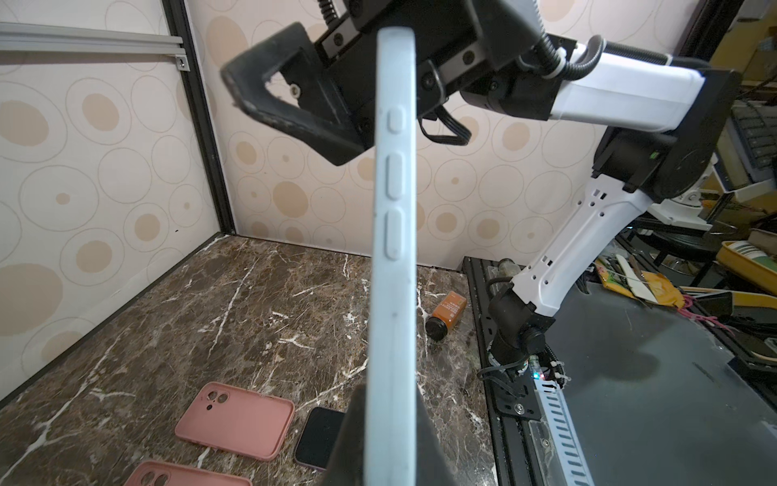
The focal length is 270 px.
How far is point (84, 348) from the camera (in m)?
0.470
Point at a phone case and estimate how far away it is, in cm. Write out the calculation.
Location: (238, 420)
Edge pixels: (189, 407), (285, 433)
Span in the image = √((285 - 189)² + (433 - 407)²) = 99 px
Real span ≈ 15.2 cm
Distance from the camera = focal length × real span / span in the image = 270 × 15.2 / 99 = 41.5 cm
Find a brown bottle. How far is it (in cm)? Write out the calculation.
Location: (449, 311)
Edge pixels: (429, 336), (461, 296)
Span in the image = √((461 - 429)² + (336 - 296)²) = 51 px
Real span ≈ 10.7 cm
Distance from the camera = focal length × real span / span in the image = 270 × 10.7 / 51 = 56.6 cm
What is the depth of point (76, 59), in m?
0.451
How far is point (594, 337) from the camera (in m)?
0.570
